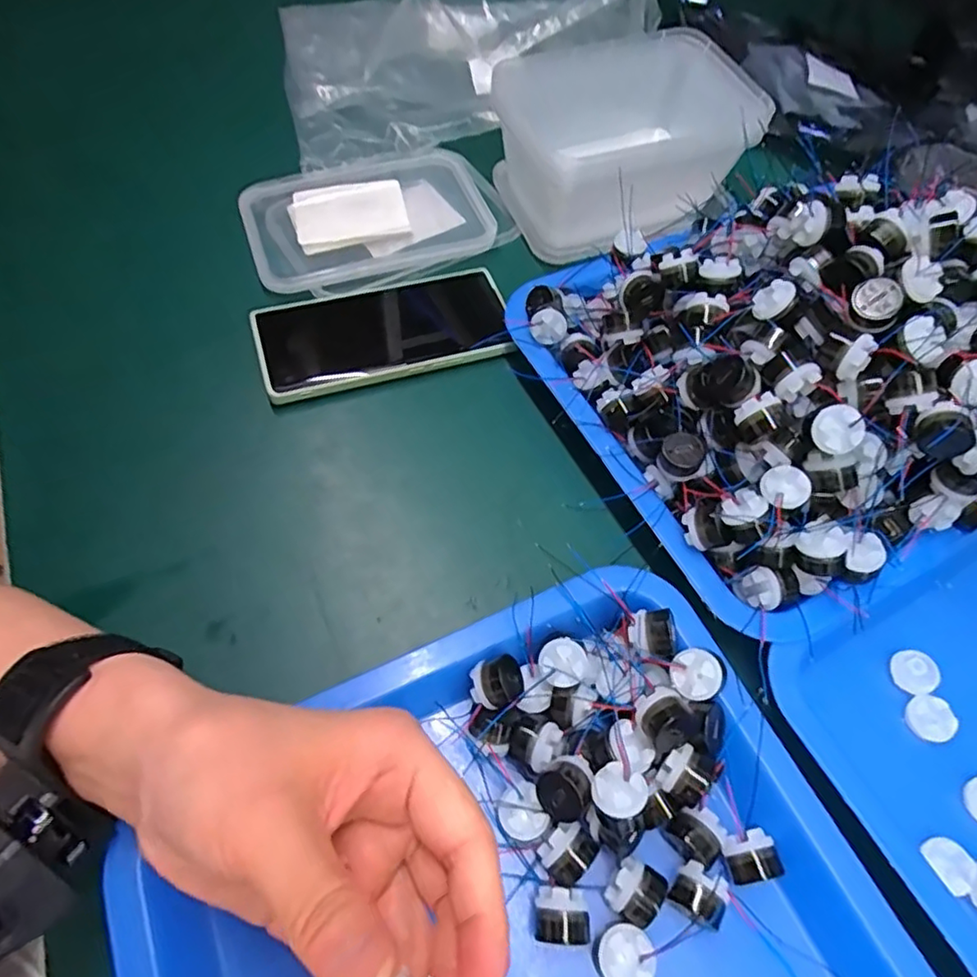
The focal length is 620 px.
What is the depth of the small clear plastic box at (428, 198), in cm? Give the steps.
Edge pixels: (250, 252), (491, 205)
Actual size ≈ 17.8 cm
Size in the image = √((491 - 250)² + (252 - 205)²) = 246 px
Depth = focal length · actual size / size in the image = 620 · 17.8 / 246 = 44.9 cm
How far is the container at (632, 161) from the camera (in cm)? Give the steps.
Edge pixels: (492, 107), (774, 107)
Actual size ≈ 20.3 cm
Size in the image = 774 - 492 = 282 px
Depth = focal length · actual size / size in the image = 620 · 20.3 / 282 = 44.6 cm
